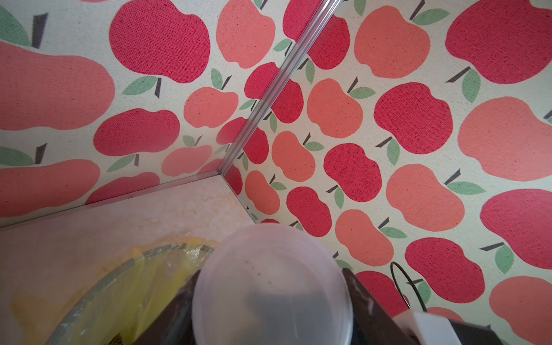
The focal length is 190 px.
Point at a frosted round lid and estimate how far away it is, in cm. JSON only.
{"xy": [292, 292], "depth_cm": 7.7}
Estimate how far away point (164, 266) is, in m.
0.240
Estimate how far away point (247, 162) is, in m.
0.811
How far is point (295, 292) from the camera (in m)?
0.077
